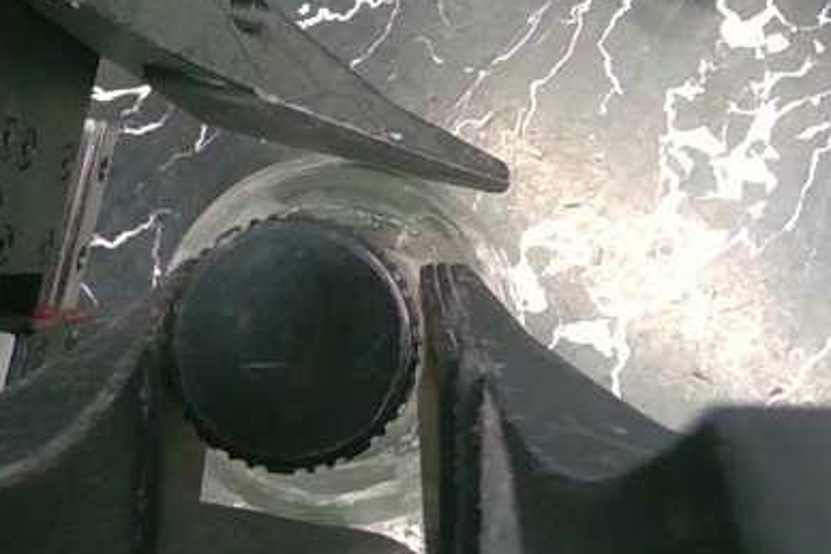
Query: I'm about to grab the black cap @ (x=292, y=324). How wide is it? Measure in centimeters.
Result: Around 3.0 cm
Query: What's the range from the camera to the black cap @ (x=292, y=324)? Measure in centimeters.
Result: Around 11.2 cm
